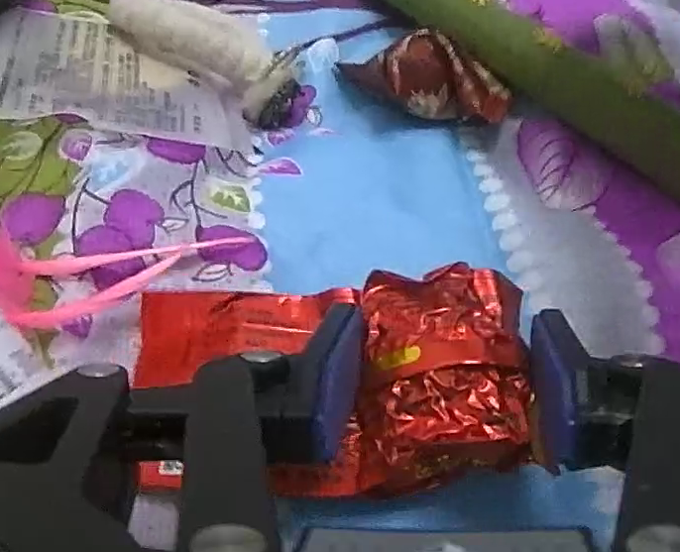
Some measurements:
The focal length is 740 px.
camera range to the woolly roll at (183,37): 26.0 centimeters
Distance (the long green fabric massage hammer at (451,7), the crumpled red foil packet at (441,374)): 20.3 centimeters
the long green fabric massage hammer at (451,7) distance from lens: 29.4 centimeters
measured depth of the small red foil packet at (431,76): 27.5 centimeters
